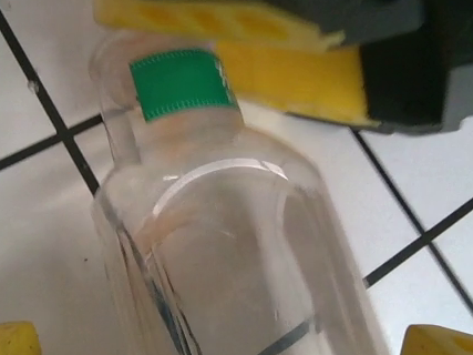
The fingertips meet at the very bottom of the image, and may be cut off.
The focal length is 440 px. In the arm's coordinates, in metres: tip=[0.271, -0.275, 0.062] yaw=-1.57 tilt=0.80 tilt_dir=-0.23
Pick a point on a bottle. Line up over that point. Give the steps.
Bottle: pixel (249, 283)
Going straight down, the gripper lands at: (183, 338)
Error right in the picture ≈ 0.021 m
Error up in the picture ≈ 0.017 m
Picture right, in the arm's axes = (cos(yaw), sin(yaw)) = (cos(-1.57), sin(-1.57)) = (0.001, -1.000)
Picture up, in the arm's axes = (-sin(yaw), cos(yaw)) = (1.000, 0.001)
Move = error right * picture right + error up * picture up = 0.021 * (0.001, -1.000) + 0.017 * (1.000, 0.001) = (0.017, -0.021) m
Goal = tip + move = (0.271, -0.275) + (0.017, -0.021) = (0.288, -0.296) m
Length of the move = sqrt(0.017^2 + (-0.021)^2) = 0.027 m
Lined up to begin with (within 0.02 m)? 0.027 >= 0.02, so no
